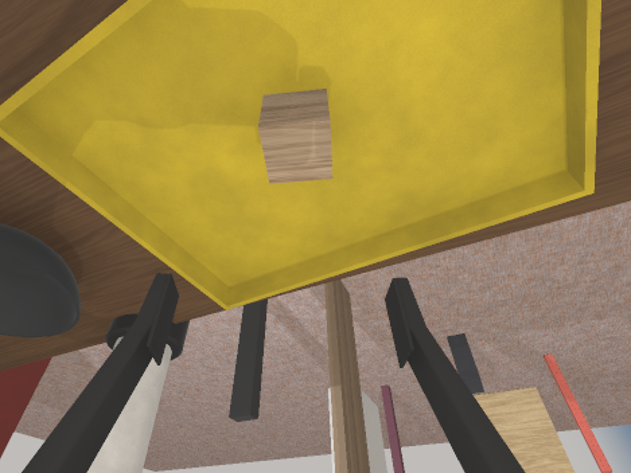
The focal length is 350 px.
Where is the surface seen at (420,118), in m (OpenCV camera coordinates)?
(0.066, -0.076, 0.229)

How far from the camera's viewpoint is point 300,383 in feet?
8.943

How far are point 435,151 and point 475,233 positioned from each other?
0.337 feet

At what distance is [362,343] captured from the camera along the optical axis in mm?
2260

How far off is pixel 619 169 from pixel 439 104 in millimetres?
154

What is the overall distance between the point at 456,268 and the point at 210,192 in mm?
1642

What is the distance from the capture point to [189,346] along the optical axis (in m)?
2.250

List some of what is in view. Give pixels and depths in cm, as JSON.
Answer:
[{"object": "block", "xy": [296, 136], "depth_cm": 19.1}, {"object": "tray", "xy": [401, 62], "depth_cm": 20.2}]

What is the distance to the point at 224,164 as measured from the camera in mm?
248

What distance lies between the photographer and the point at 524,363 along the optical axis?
2.509 m

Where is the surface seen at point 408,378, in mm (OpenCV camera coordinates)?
(672, 1042, 2672)

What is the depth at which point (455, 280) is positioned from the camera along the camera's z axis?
1.790 meters

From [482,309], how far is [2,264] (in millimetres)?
2096

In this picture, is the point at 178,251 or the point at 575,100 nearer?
the point at 575,100

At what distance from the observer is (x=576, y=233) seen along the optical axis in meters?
1.564

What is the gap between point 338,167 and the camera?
0.832ft
